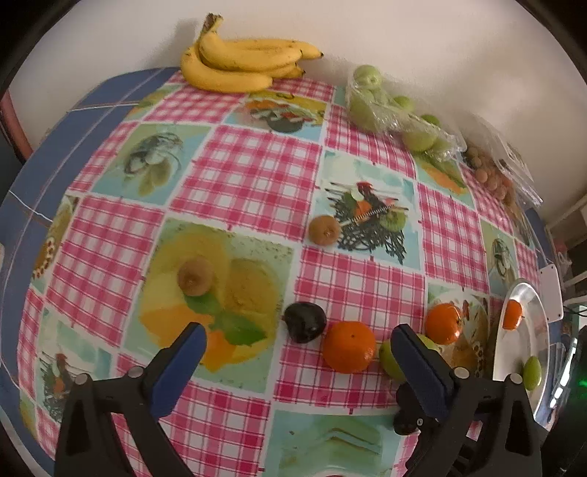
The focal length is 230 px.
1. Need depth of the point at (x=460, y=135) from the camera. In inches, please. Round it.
9 in
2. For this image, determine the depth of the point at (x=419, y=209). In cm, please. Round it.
22 cm
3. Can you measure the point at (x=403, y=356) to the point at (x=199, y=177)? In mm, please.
211 mm
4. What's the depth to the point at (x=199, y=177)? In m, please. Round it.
0.19 m
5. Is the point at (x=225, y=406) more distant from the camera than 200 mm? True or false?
False
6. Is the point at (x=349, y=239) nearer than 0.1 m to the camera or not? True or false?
False
